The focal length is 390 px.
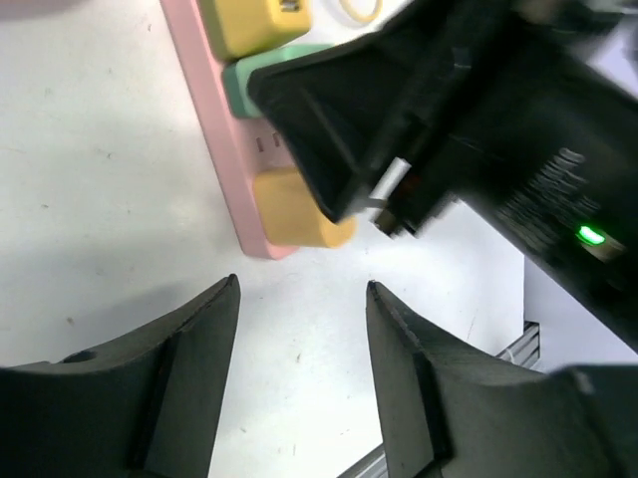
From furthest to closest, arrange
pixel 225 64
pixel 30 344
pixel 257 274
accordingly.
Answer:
pixel 257 274, pixel 225 64, pixel 30 344

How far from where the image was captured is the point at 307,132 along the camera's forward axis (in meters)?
0.156

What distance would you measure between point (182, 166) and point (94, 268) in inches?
2.69

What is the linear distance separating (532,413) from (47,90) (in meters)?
0.202

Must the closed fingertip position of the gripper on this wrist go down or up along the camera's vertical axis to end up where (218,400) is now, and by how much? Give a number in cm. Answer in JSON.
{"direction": "down", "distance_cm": 3.3}

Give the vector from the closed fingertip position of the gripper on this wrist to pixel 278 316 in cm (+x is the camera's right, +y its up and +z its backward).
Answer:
(-2.0, -3.2, -11.3)

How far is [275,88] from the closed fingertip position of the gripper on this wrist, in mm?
83

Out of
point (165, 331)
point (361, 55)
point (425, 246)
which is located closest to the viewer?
point (165, 331)

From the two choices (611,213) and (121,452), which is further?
(611,213)

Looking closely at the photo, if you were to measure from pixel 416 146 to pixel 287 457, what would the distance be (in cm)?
23.7

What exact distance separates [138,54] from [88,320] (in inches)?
5.14

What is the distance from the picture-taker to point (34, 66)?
160mm

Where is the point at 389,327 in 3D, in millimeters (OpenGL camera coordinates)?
(19, -23, -104)

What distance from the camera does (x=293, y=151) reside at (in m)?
0.163

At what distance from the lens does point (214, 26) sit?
0.181 meters

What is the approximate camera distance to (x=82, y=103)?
0.569 feet

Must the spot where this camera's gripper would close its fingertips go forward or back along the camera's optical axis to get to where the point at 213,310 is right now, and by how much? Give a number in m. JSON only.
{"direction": "back", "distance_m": 0.035}

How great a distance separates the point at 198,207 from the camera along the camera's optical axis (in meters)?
0.217

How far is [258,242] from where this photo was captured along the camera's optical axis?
0.225 m

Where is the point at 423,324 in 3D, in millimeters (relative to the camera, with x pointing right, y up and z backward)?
(27, -21, -100)

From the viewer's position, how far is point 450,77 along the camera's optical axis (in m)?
0.100

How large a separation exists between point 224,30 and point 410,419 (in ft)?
0.574

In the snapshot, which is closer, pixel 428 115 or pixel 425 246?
pixel 428 115

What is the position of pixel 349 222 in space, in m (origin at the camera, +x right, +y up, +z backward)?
(0.017, 0.010, -0.214)

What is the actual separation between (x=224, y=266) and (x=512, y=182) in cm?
16.3

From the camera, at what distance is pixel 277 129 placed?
170 millimetres

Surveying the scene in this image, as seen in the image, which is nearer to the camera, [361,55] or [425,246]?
[361,55]
